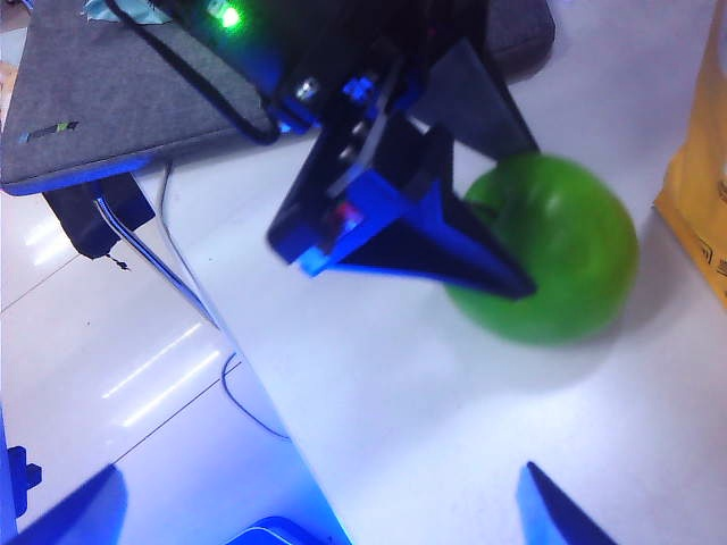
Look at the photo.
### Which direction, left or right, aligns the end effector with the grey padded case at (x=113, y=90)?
left

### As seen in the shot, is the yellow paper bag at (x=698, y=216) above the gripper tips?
yep

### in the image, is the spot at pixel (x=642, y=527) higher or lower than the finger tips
lower

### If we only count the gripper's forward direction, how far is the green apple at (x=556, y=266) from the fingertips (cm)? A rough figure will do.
approx. 11 cm

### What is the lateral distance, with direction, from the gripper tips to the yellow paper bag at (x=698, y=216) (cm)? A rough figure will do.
right: 14 cm

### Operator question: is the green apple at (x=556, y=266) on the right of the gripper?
yep

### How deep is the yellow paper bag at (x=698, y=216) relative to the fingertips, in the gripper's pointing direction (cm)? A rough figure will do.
approx. 13 cm

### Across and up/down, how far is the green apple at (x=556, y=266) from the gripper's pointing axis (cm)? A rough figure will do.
right: 8 cm, then down: 2 cm

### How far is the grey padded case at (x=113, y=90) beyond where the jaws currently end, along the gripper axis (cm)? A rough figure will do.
approx. 34 cm

